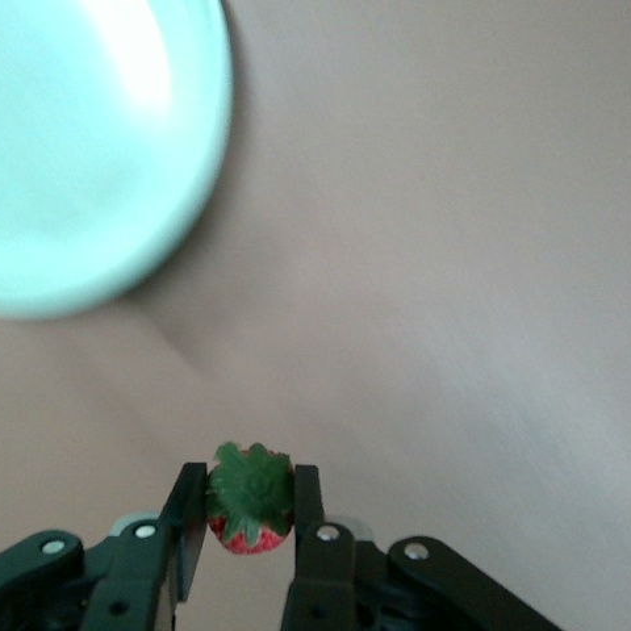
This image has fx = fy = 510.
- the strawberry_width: 24mm.
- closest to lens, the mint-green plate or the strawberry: The strawberry.
